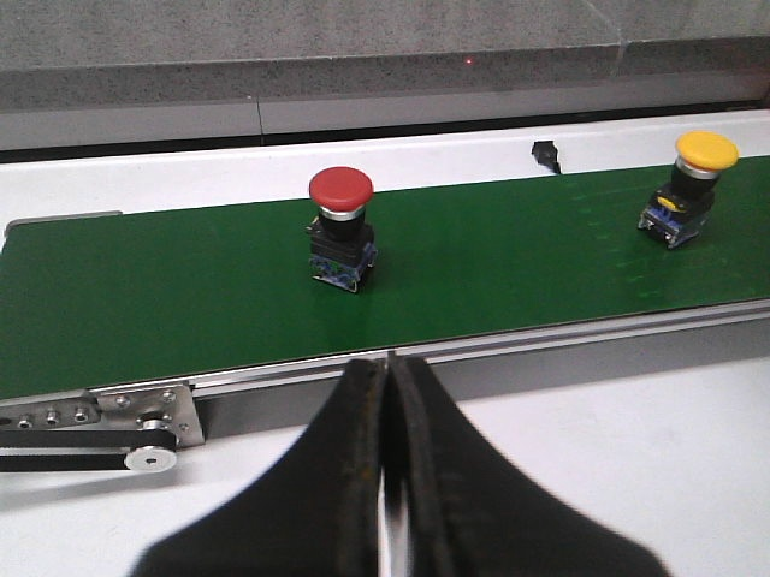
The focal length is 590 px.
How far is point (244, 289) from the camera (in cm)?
38.2
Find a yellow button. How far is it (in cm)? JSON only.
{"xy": [706, 150], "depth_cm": 37.1}
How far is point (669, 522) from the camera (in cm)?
35.3
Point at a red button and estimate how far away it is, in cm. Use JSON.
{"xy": [341, 189], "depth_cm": 33.4}
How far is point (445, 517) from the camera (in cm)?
6.6
